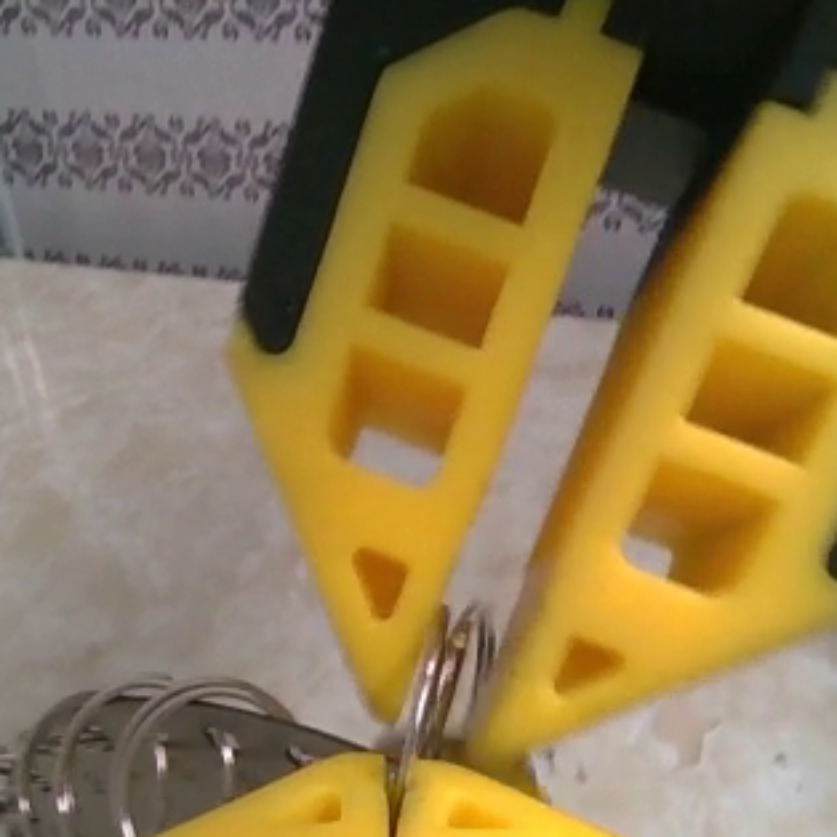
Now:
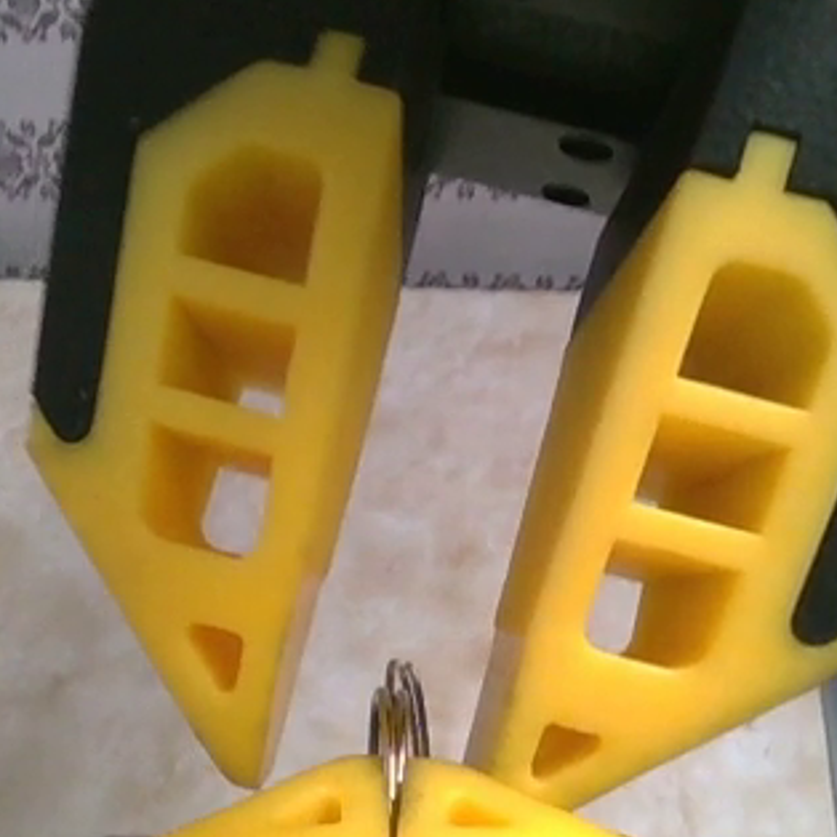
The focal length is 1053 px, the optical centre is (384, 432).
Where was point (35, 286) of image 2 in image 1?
[109, 273]
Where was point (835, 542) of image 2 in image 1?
moved
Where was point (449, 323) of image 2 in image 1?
hidden
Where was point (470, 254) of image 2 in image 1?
hidden
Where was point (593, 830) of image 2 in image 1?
on the gripper
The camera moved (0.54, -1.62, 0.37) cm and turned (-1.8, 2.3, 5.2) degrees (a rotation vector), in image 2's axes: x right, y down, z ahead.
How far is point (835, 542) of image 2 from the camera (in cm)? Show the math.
Same point in image 1: it moved, so can't triangulate
Estimated depth ~ 8.7 cm
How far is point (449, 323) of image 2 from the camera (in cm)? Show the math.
Same point in image 1: hidden, so can't triangulate
Estimated depth ~ 73.9 cm
